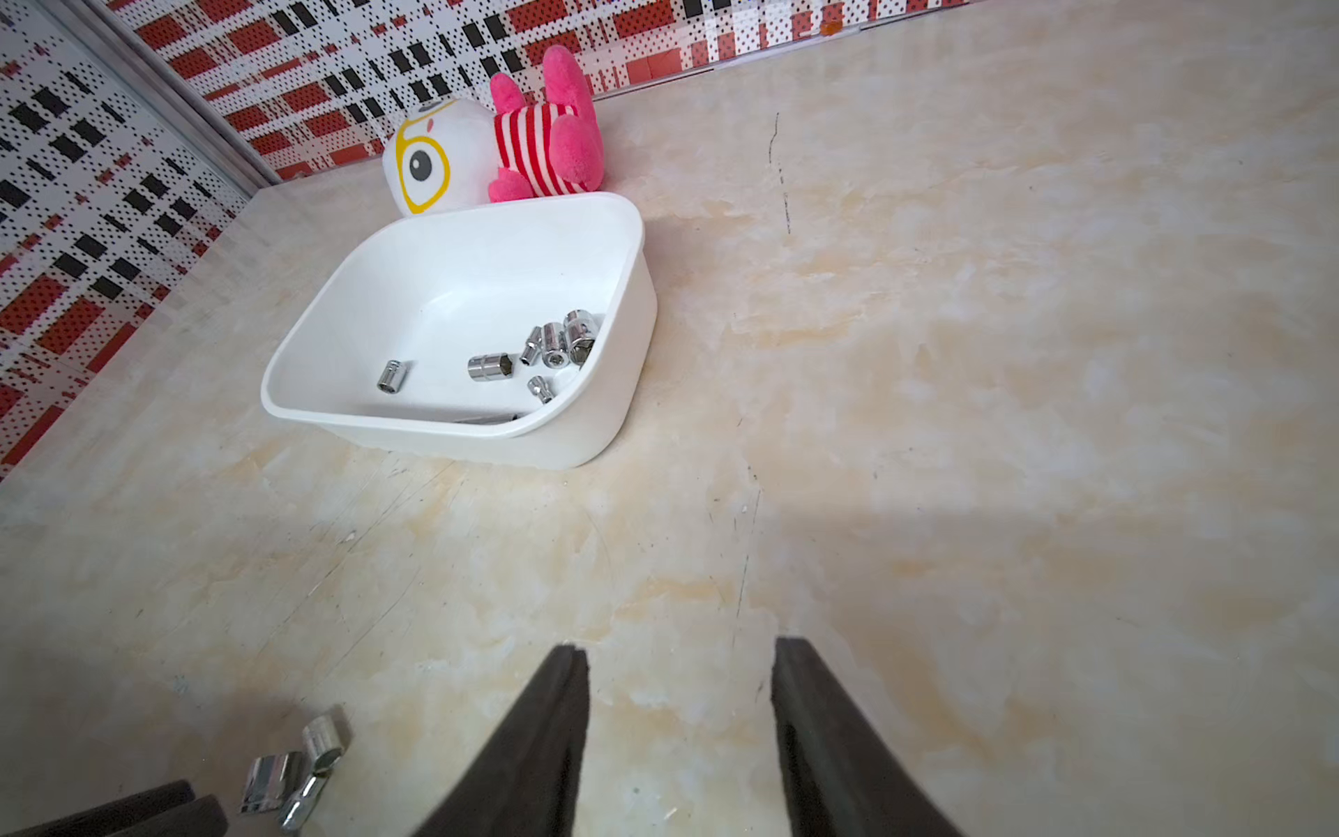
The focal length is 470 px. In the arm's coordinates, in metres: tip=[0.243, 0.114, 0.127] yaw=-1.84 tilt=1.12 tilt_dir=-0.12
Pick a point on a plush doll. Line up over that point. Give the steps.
Plush doll: at (462, 158)
Going straight down, the gripper lands at: (759, 730)
Error right in the picture ~ -0.191 m
Error up in the picture ~ 0.362 m
Picture right, in the arm's axes = (cos(yaw), sin(yaw)) = (cos(-1.84), sin(-1.84)) = (-0.266, -0.964)
Picture up, in the arm's axes = (-sin(yaw), cos(yaw)) = (0.964, -0.266)
Move = error right * picture right + error up * picture up = -0.191 * (-0.266, -0.964) + 0.362 * (0.964, -0.266) = (0.400, 0.088) m
Target = tip + move = (0.243, 0.114) + (0.400, 0.088) = (0.643, 0.202) m
Length of the move = sqrt(0.400**2 + 0.088**2) = 0.410 m
Already lined up (within 0.02 m)? 0.410 >= 0.02, so no
